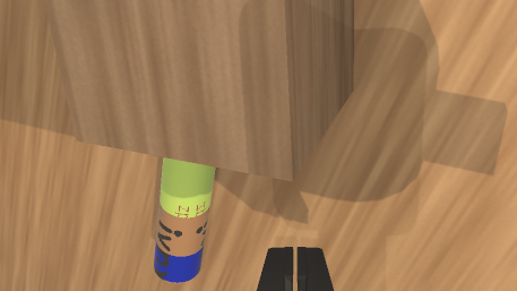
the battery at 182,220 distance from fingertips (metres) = 0.03
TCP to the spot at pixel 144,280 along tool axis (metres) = 0.04
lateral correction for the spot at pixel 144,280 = left
